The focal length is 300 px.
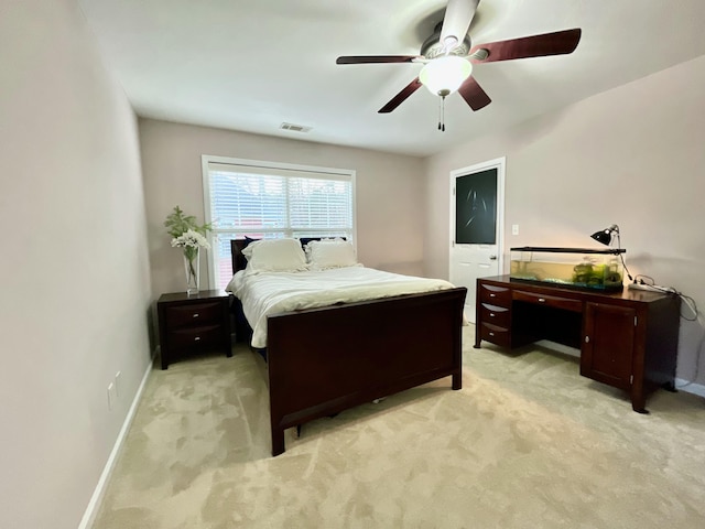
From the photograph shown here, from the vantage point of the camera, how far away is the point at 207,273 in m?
3.38

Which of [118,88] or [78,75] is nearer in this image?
[78,75]

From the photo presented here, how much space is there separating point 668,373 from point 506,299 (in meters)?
1.17

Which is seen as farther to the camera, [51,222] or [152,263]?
[152,263]

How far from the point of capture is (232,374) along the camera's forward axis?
2.59 meters

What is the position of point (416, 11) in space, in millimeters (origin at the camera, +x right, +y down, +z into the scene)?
(349, -1371, 1605)

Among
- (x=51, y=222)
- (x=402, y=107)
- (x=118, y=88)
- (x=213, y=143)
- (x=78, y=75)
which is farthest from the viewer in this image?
(x=213, y=143)

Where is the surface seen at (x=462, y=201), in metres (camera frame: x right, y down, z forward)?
(1.48, -0.85, 3.99)

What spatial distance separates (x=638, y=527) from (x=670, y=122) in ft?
8.68

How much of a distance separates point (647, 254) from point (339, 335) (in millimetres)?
2558

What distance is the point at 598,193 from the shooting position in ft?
8.66

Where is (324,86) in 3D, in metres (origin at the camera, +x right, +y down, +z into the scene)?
(-0.23, -1.43, 2.38)

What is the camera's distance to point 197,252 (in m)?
3.08

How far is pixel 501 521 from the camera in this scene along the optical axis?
1.21m

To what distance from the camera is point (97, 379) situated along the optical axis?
143cm

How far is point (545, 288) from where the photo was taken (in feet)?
8.26

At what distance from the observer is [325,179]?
395 centimetres

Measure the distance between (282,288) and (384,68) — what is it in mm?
1741

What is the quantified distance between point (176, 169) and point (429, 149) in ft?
10.4

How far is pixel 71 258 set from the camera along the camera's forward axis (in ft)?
4.15

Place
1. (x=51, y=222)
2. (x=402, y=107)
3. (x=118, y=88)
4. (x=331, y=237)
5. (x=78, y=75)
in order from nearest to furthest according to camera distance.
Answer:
(x=51, y=222) < (x=78, y=75) < (x=118, y=88) < (x=402, y=107) < (x=331, y=237)

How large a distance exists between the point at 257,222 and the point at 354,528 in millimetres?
3110

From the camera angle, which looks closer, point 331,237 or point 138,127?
point 138,127
